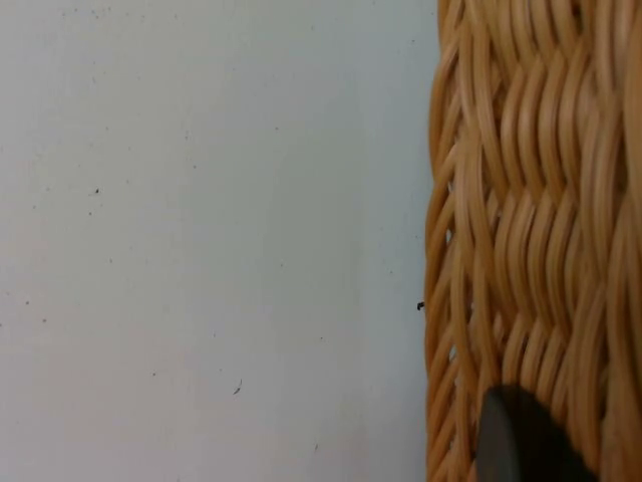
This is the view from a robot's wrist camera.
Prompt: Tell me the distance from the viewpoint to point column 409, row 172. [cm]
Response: 27.7cm or so.

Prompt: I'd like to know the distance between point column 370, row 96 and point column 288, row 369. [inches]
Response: They're about 4.7in apart.

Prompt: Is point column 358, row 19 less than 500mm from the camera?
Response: Yes

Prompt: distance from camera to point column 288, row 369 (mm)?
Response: I'd estimate 248mm.

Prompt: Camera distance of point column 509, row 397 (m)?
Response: Approximately 0.110m.

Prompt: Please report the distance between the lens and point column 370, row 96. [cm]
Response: That's 26.2cm.

